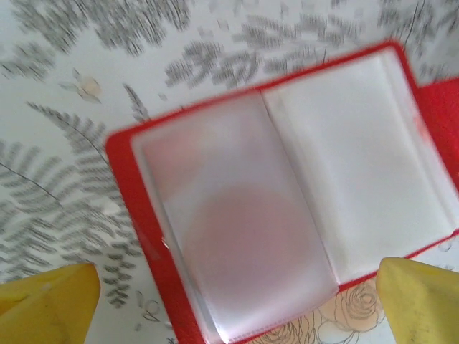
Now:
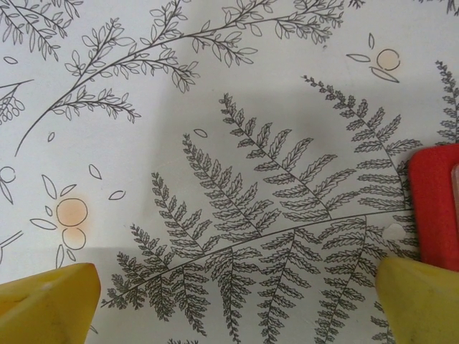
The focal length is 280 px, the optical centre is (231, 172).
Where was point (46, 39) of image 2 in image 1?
out of view
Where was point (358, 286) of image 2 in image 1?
[90, 256]
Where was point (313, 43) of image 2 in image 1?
[33, 79]
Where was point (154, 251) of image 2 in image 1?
out of view
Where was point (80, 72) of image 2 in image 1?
out of view
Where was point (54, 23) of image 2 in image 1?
out of view
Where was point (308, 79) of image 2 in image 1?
[32, 105]
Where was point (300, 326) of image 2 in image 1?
hidden
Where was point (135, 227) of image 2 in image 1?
out of view
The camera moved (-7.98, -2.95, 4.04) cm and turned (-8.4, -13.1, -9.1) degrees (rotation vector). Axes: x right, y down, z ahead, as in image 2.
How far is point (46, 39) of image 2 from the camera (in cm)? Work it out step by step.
Match in image 1: out of view, so can't triangulate
Depth by eye ≈ 10.5 cm
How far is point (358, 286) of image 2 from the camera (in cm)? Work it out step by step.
Match in image 1: (90, 256)
Lens distortion: small
With the camera's turn undone = (90, 256) rotated by (8.4, 13.1, 9.1) degrees = (159, 192)
Shift in x = 159 − 358 = -199 px
Pixels from centre = 159 − 231 = -72 px
Depth = (focal length × move right − pixels from centre × move ahead) / shift = (280 × (-7.98) − (-72) × 4.04) / (-199) = (-2234.4 − (-290.88)) / (-199) = -1943.52 / (-199) = 9.8 cm
